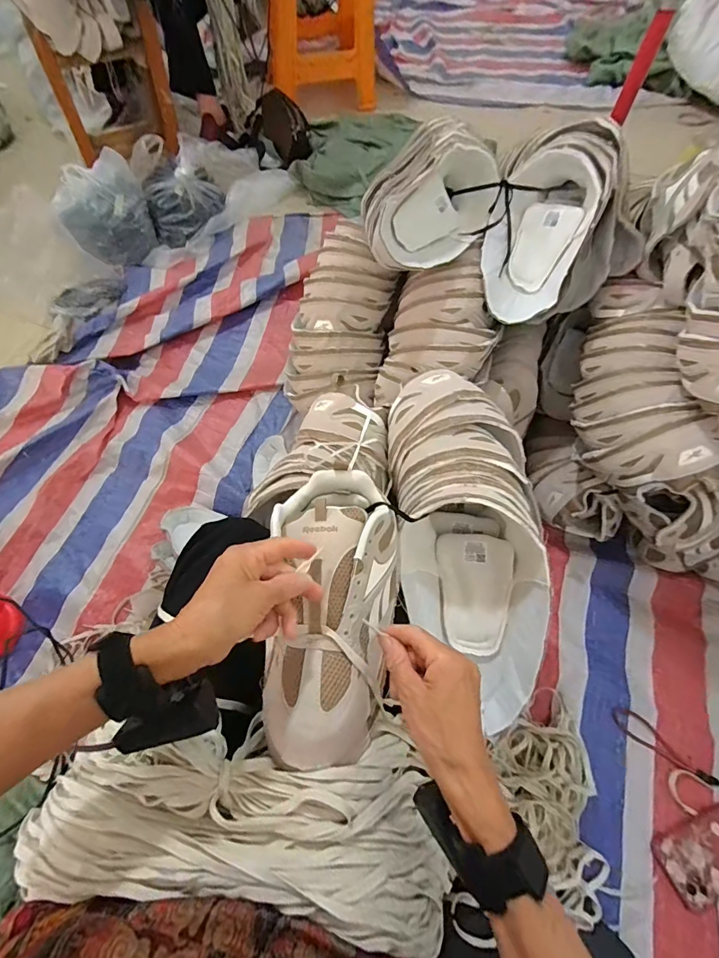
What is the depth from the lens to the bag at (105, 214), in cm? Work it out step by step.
Edges: (78, 165), (128, 266)
Real size across the line of sight ≈ 30.5 cm
Apparent size = √((128 − 78)² + (266 − 165)²) = 113 px
Focal length ≈ 430 px
Depth = focal length × real size ÷ apparent size = 430 × 30.5 ÷ 113 = 116.1 cm
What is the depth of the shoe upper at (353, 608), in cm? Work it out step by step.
Edges: (332, 469), (318, 770)
Real size across the line of sight ≈ 28.1 cm
Apparent size = √((332 − 318)² + (770 − 469)²) = 301 px
Depth = focal length × real size ÷ apparent size = 430 × 28.1 ÷ 301 = 40.1 cm
